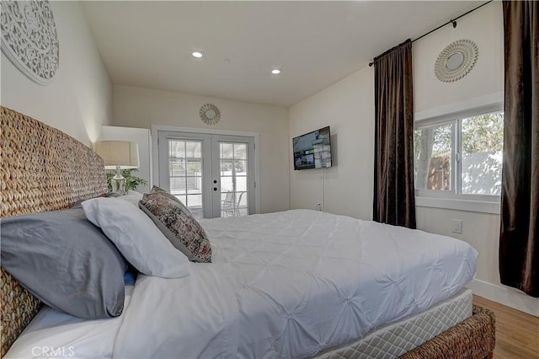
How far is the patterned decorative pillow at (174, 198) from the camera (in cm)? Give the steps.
Opposite edges: (151, 189), (191, 212)
Actual size: about 33.1 cm
Size in the image = sqrt((191 - 151)^2 + (212 - 189)^2) = 46 px
Focal length: about 230 px
Depth = focal length * actual size / size in the image = 230 * 33.1 / 46 = 165.5 cm
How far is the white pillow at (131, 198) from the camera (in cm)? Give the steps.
Opposite edges: (117, 196), (138, 206)
Actual size: about 14.7 cm
Size in the image = sqrt((138 - 117)^2 + (206 - 196)^2) = 23 px
Depth = focal length * actual size / size in the image = 230 * 14.7 / 23 = 147.0 cm
